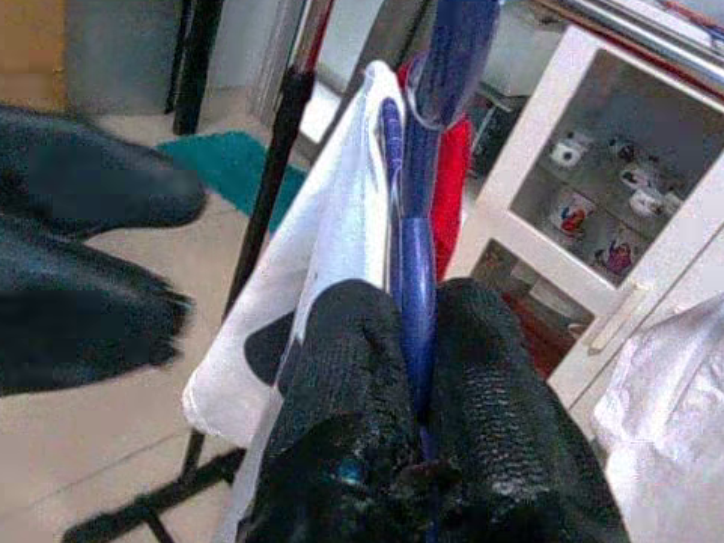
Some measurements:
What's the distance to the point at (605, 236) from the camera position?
1067 millimetres
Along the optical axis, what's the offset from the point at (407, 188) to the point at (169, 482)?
846 millimetres
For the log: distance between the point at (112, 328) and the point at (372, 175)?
61 millimetres
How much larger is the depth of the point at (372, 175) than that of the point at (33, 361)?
36 millimetres
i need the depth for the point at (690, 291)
894 millimetres
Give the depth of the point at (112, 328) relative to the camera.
91 millimetres
